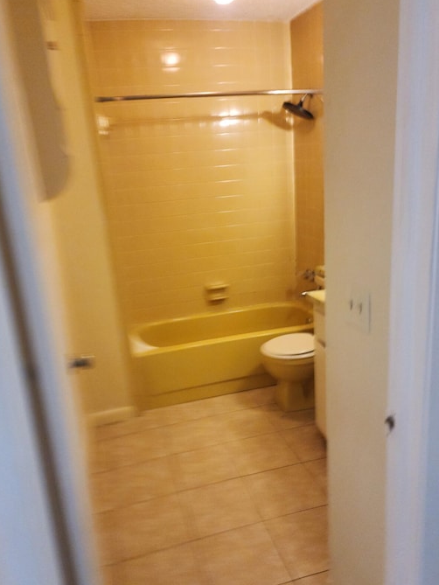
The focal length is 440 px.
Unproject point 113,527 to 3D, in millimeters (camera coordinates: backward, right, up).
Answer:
(-2055, -489, -1090)

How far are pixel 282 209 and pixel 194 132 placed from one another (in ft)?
3.10

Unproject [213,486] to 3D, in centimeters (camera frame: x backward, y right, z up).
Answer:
(-225, -3, -100)

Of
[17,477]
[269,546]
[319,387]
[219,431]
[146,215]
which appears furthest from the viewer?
[146,215]

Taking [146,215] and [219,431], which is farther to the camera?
[146,215]

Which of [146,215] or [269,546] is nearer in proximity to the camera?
[269,546]

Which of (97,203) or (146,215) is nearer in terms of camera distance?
(97,203)

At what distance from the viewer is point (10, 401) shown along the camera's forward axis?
673 mm

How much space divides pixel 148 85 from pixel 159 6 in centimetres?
52

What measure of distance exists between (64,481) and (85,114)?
2.21 m

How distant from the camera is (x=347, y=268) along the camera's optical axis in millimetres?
1208

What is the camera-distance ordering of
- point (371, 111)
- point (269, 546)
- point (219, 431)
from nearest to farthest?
point (371, 111), point (269, 546), point (219, 431)

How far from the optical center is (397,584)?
3.52ft

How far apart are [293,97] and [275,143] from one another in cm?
37

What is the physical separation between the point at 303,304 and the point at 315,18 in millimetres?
2106

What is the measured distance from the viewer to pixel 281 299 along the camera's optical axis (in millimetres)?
3866

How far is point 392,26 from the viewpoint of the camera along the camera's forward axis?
90cm

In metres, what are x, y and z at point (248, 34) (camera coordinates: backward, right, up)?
(-3.34, 0.23, 1.97)

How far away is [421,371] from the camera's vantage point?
896 mm

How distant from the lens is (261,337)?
3.15 m

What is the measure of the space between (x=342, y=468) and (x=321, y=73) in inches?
102

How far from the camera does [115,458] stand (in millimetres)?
2552

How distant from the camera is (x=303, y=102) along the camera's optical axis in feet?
10.6
